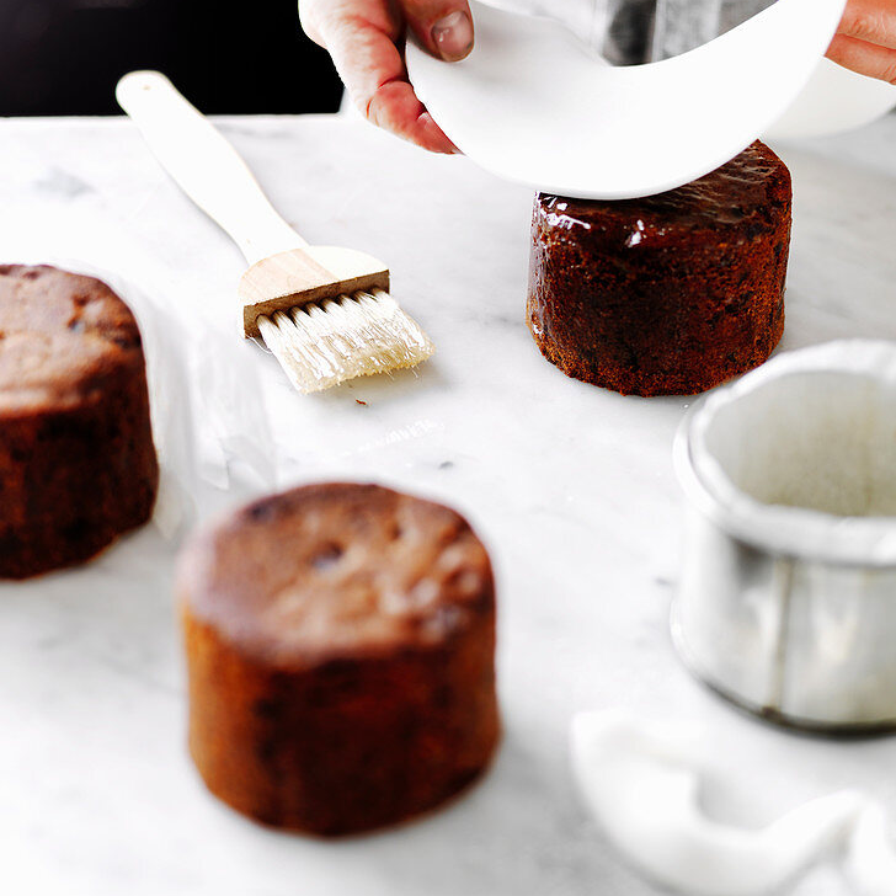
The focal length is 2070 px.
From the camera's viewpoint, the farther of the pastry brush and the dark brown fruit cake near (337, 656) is the pastry brush.
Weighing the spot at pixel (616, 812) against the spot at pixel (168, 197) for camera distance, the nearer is the spot at pixel (616, 812).
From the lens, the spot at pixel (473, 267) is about 82 cm away.
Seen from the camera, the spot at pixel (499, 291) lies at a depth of 80 cm.
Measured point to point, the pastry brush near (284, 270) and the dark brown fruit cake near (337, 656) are 25 cm apart.
